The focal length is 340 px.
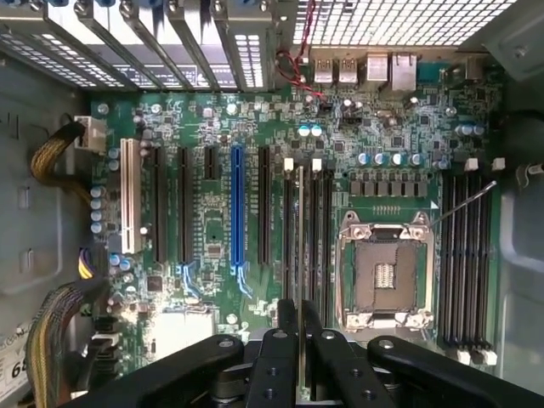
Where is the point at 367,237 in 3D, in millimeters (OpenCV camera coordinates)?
(75, 23, 260)

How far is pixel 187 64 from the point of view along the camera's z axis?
0.671 feet

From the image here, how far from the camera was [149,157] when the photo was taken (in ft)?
0.84

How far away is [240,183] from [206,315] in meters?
0.11

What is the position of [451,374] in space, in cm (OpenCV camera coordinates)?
(4.6, 4.2, 8.4)

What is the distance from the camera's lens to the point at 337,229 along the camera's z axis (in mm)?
262

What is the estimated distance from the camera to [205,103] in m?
0.26

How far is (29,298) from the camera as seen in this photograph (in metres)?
0.21

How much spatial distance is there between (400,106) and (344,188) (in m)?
0.08

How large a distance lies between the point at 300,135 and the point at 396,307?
6.11 inches

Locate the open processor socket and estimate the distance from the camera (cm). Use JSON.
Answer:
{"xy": [387, 272], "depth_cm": 26.3}

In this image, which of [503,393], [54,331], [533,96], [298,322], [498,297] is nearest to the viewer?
[503,393]

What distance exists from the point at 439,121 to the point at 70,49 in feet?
0.83

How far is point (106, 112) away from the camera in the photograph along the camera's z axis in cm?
25.8

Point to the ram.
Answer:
[299, 229]

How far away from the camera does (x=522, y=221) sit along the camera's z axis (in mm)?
245

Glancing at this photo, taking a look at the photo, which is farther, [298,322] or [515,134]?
[515,134]

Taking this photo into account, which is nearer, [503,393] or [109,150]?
[503,393]

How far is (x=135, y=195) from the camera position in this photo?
0.823ft
